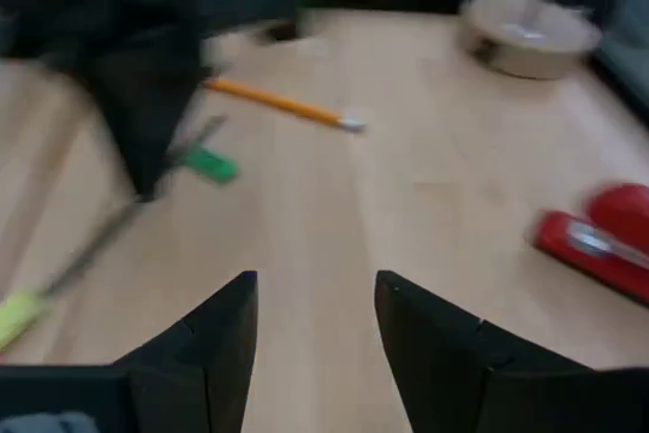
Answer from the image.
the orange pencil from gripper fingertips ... 319mm
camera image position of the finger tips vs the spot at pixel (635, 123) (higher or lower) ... lower
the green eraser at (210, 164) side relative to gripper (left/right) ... left
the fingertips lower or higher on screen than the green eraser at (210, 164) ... lower
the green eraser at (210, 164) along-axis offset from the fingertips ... 215mm
